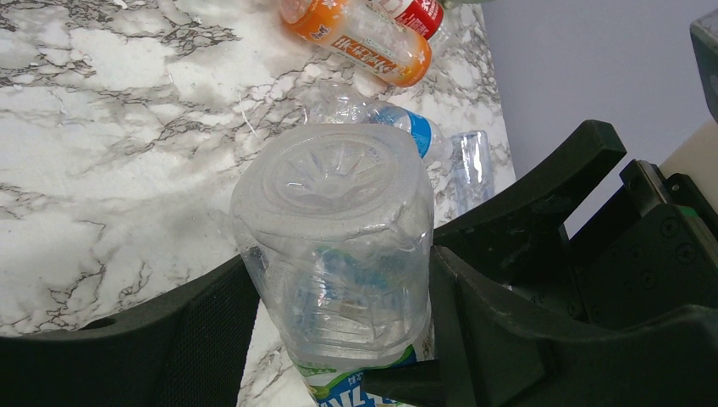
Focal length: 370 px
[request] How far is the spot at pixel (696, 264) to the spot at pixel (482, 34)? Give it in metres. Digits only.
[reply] 0.700
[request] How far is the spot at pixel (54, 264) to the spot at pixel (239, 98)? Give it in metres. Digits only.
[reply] 0.182
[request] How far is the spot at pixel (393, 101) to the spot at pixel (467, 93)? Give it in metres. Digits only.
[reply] 0.217
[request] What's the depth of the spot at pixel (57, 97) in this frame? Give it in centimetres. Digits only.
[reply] 23.1
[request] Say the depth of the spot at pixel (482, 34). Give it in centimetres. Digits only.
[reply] 69.9
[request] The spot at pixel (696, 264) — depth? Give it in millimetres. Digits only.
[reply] 107
